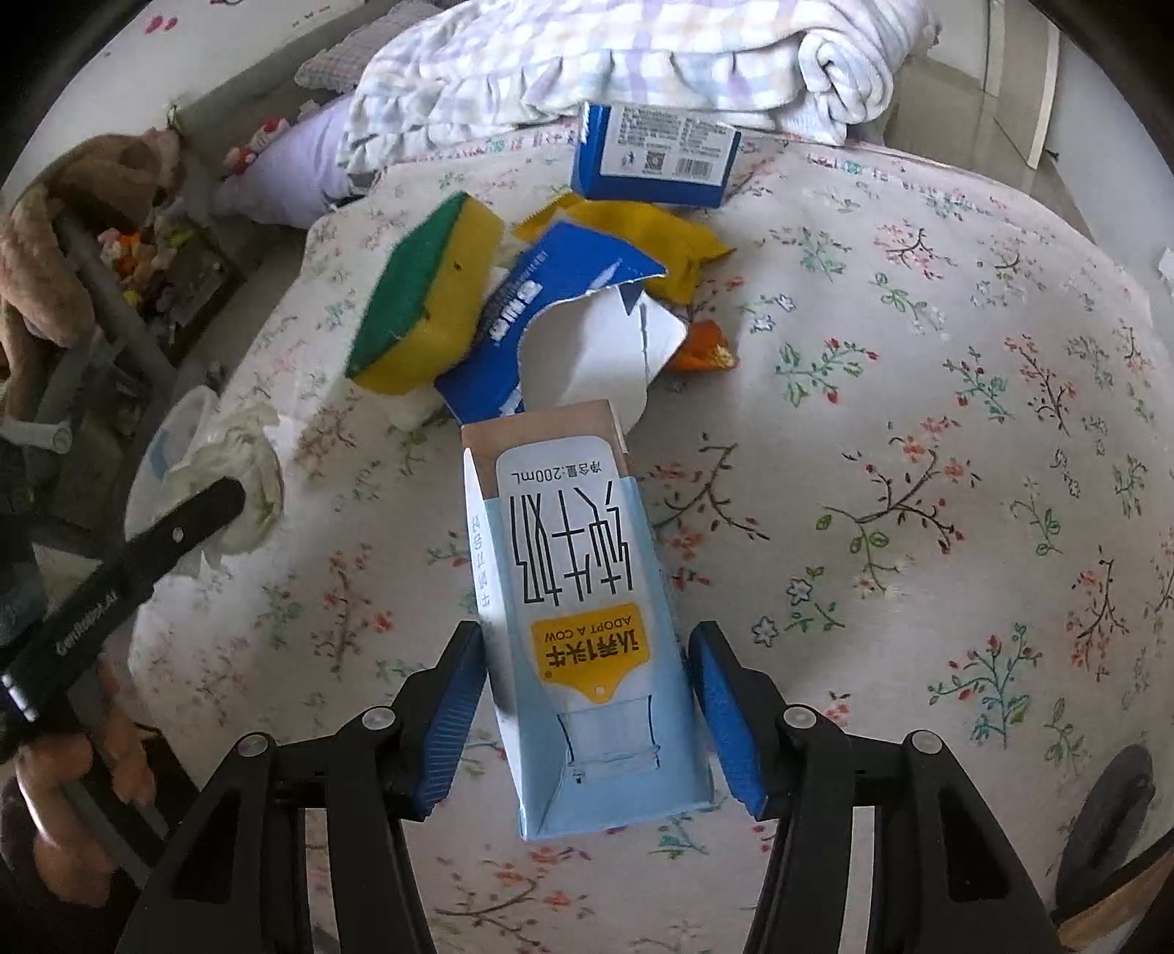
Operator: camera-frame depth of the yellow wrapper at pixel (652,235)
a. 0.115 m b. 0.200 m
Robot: b
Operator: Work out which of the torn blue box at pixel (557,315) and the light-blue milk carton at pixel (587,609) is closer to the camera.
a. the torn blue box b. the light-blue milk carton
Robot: b
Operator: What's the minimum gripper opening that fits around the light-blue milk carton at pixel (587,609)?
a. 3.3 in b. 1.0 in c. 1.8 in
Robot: c
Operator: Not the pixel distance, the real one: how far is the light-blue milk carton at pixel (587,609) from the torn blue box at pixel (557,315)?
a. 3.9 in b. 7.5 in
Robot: a
